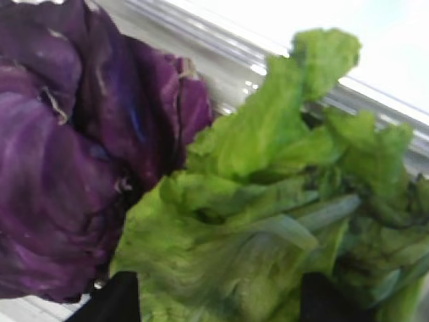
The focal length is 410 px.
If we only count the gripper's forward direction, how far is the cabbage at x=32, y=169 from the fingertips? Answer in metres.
roughly 0.018 m
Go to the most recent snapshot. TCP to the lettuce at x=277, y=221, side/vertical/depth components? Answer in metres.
0.015 m right, then 0.027 m up, then 0.001 m back
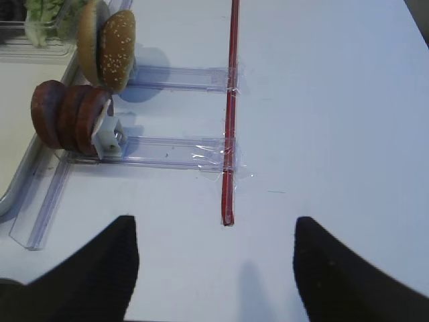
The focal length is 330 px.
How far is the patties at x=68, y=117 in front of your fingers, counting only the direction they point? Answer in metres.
roughly 0.186 m
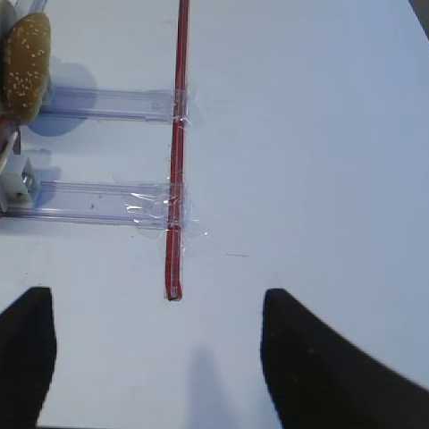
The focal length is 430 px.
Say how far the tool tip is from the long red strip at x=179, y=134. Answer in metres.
roughly 0.287 m
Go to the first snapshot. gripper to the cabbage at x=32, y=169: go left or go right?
left
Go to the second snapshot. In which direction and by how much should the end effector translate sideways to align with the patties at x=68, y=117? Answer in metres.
0.131 m left
